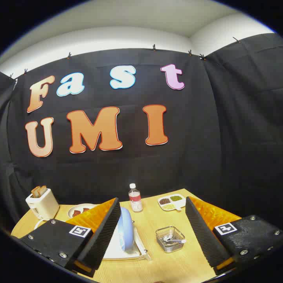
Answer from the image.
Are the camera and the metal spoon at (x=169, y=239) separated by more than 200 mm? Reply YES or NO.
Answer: YES
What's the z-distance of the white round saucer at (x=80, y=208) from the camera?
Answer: 58.7 cm
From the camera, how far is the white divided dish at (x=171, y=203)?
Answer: 60.1 cm
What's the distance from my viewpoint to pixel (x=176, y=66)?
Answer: 81.8 cm
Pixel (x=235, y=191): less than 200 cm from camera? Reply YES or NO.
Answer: YES
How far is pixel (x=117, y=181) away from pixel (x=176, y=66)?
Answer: 104.7 cm
